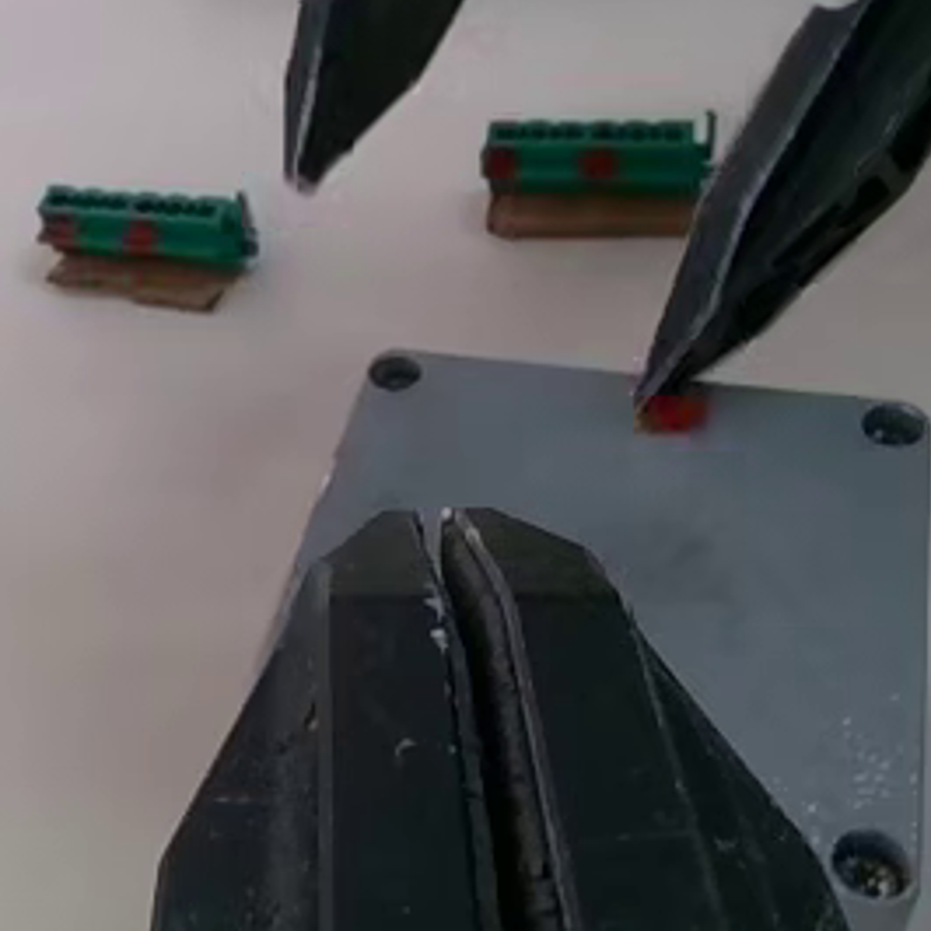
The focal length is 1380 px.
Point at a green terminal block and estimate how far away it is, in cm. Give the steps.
Pixel: (208, 232)
Endpoints: (42, 225), (252, 233)
Span in the image = sqrt((252 - 42)^2 + (233 - 225)^2) = 210 px
True span: about 4.5 cm
Distance = focal length * true span / span in the image = 1380 * 4.5 / 210 = 29.6 cm
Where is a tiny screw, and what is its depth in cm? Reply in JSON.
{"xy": [894, 425], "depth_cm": 16.7}
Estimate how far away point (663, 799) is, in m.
0.063
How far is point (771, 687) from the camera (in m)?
0.149
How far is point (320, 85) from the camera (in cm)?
22.4
